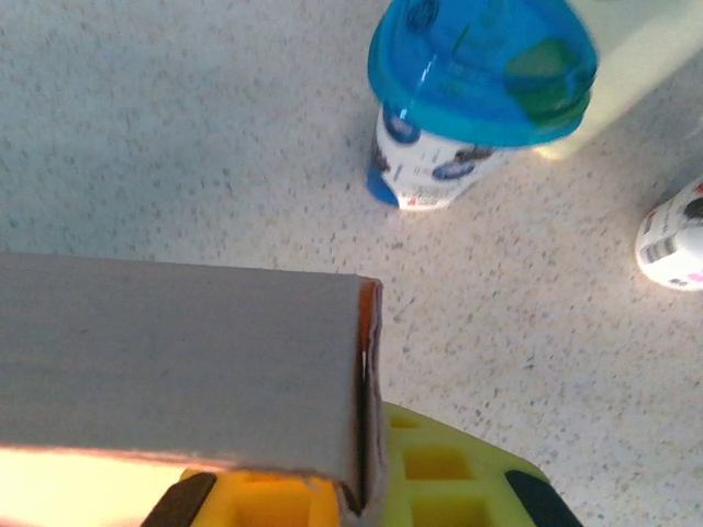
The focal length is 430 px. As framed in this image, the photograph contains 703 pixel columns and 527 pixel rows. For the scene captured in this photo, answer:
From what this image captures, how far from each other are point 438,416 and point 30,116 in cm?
27.9

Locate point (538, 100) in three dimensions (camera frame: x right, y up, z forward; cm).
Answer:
(7.5, 6.8, 17.3)

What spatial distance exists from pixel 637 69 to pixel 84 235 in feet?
0.982

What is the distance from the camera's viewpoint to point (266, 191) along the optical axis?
0.250m

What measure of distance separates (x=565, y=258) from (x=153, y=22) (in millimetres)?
307

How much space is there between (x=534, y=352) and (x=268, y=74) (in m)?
0.240

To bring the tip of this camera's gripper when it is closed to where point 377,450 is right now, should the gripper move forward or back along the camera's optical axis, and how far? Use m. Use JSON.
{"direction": "back", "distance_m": 0.025}

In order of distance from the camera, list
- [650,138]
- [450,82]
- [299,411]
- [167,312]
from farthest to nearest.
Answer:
[650,138] > [450,82] > [167,312] > [299,411]

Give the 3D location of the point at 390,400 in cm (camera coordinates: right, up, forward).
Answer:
(1.9, -6.9, 22.4)

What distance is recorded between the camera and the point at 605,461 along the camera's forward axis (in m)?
0.235

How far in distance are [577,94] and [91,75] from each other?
0.265 m

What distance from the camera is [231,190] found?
9.70 inches

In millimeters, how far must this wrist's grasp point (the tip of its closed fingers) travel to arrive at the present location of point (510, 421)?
169

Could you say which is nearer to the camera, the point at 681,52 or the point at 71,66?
the point at 681,52

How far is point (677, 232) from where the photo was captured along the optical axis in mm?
249

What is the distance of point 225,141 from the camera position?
0.842 ft

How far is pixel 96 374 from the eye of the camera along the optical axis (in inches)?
2.64

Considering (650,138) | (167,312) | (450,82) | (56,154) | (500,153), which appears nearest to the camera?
(167,312)

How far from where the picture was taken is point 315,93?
28.1 centimetres

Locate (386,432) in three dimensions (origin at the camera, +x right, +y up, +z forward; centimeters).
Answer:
(0.6, -2.8, 7.4)

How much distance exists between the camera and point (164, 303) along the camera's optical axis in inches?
3.42

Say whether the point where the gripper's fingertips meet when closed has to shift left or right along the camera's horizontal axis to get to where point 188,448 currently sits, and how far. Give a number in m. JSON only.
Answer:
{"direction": "left", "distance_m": 0.023}

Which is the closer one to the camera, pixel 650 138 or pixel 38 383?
pixel 38 383

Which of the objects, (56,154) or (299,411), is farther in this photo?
(56,154)

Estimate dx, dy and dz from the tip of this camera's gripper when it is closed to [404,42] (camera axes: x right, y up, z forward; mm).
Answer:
(19, 126, 80)

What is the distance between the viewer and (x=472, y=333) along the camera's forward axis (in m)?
0.245
